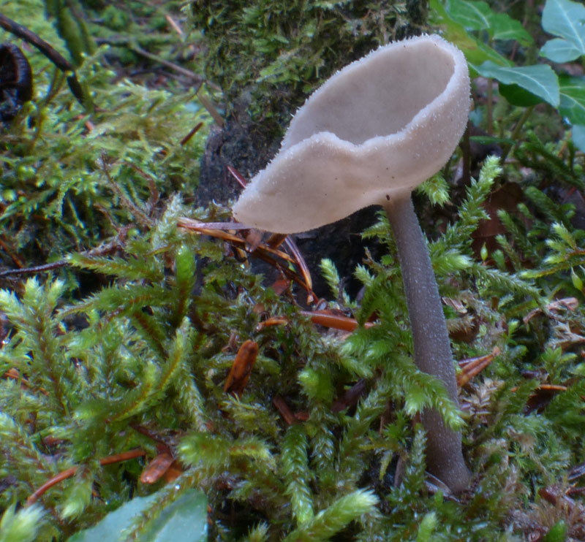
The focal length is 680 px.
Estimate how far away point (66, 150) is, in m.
0.175
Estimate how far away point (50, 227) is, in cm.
16.9
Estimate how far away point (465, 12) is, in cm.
16.8
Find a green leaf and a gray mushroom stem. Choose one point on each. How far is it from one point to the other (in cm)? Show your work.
Green leaf: at (526, 79), depth ≈ 14.7 cm
Gray mushroom stem: at (428, 339), depth ≈ 10.9 cm
Offset across the image ≈ 6.0 cm
Depth offset = 14.7 - 10.9 = 3.8 cm
Distance = √(offset across the image² + depth offset²) = √(6.0² + 3.8²) = 7.1 cm
